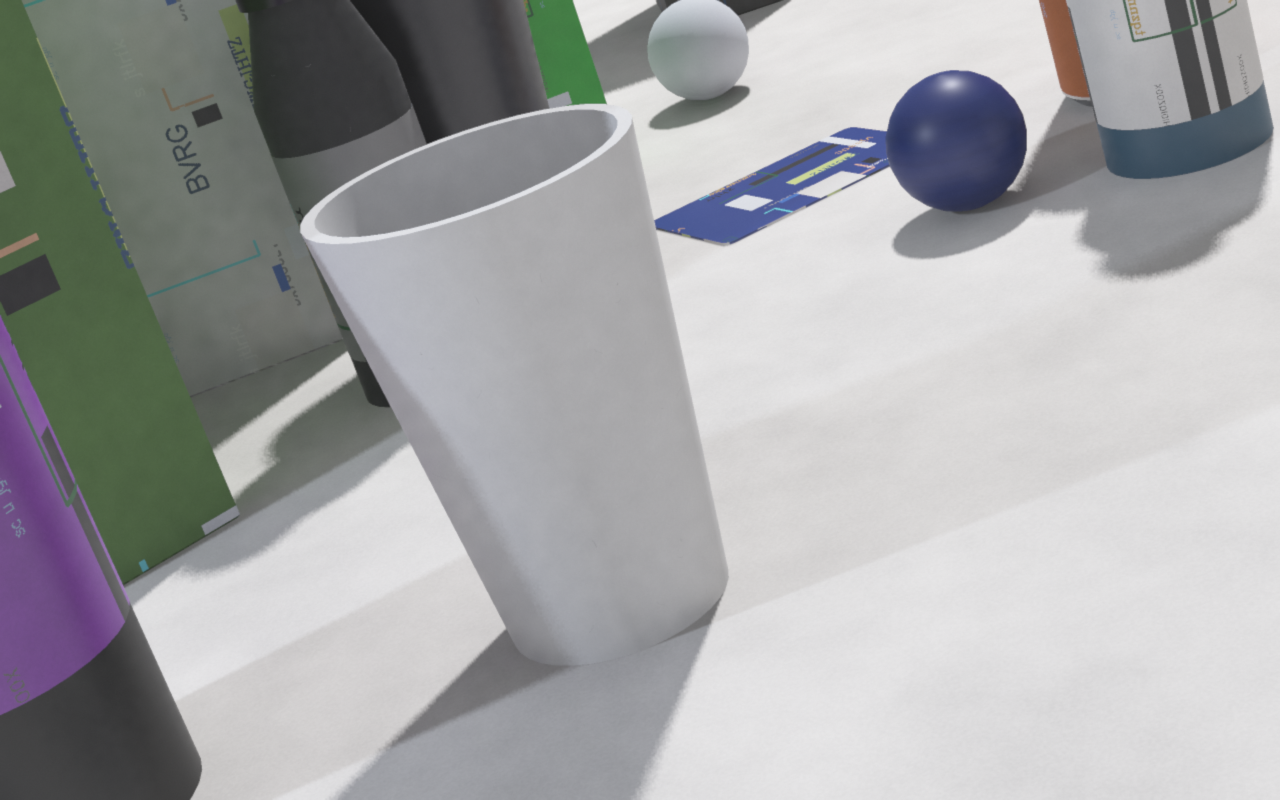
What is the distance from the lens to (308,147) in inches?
23.47

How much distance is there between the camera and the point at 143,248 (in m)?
0.679

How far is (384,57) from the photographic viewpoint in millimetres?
603

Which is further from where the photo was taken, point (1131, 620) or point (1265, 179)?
point (1265, 179)

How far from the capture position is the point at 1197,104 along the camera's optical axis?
59.0 centimetres

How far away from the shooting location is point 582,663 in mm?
443

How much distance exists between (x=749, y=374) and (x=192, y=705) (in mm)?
170

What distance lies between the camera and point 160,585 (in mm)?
557

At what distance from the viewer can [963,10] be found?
0.847m

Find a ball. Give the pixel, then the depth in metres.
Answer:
[698,49], 0.819 metres

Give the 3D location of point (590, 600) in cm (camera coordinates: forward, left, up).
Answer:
(43.5, 1.0, -4.1)

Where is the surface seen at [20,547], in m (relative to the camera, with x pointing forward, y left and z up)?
(0.409, 0.118, -0.028)

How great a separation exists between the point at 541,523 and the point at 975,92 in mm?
241

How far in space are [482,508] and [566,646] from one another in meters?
0.036

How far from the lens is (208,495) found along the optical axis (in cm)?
57.7

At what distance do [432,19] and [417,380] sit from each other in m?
0.233

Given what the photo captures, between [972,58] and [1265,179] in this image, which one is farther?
[972,58]
